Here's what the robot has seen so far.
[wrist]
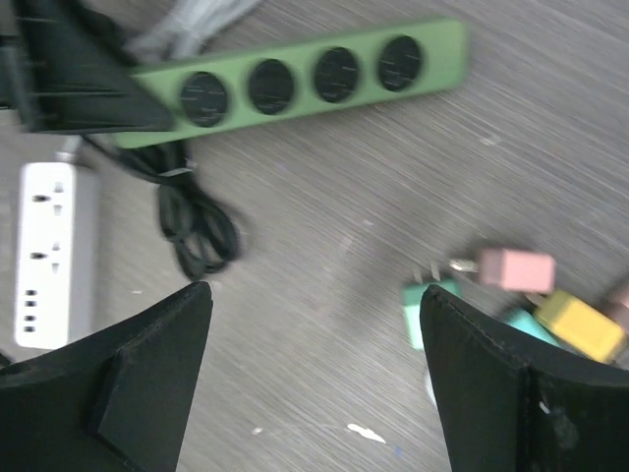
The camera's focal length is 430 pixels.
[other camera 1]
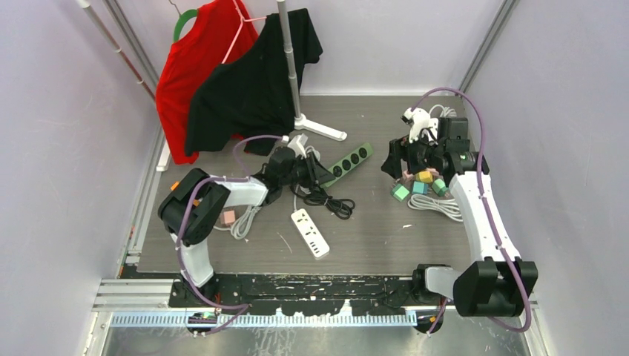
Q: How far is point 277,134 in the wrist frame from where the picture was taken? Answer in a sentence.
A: Point 277,134 in the wrist frame lies at roughly 35.5 cm from the camera.
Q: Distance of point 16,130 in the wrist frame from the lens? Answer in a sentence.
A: Looking through the camera, point 16,130 in the wrist frame is about 40.8 cm away.
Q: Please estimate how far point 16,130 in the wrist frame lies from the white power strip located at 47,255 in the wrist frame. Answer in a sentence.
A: A straight line from point 16,130 in the wrist frame to the white power strip located at 47,255 in the wrist frame would be 14.0 cm long.
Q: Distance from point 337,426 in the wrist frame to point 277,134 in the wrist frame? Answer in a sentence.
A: The estimated distance from point 337,426 in the wrist frame to point 277,134 in the wrist frame is 24.3 cm.
